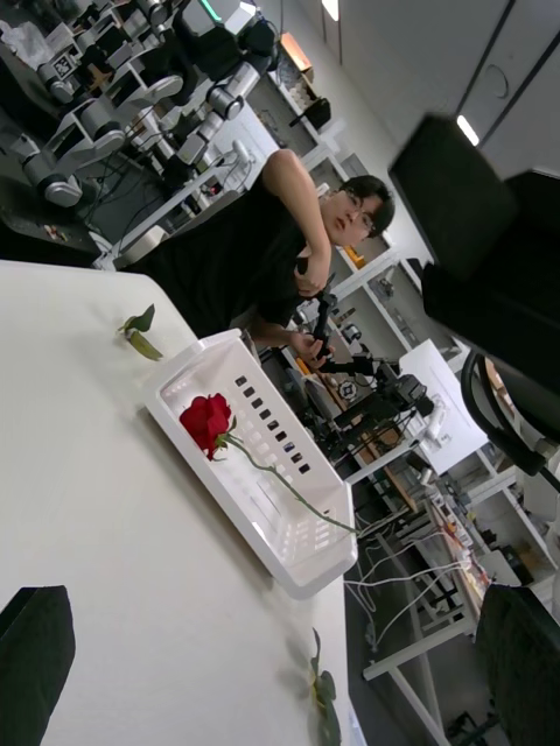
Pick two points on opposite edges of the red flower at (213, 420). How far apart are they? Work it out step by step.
True span: about 6.5 cm
Edge pixels: (192, 436), (229, 409)
Apparent span = sqrt((229 - 192)^2 + (436 - 409)^2) = 46 px
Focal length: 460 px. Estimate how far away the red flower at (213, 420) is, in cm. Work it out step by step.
Distance from the camera = focal length * true span / apparent span = 460 * 6.5 / 46 = 65.0 cm
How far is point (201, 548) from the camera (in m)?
0.54
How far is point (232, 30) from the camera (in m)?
1.73
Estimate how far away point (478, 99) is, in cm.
361.5
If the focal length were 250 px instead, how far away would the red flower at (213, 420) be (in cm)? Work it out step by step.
Distance from the camera = focal length * true span / apparent span = 250 * 6.5 / 46 = 35.3 cm
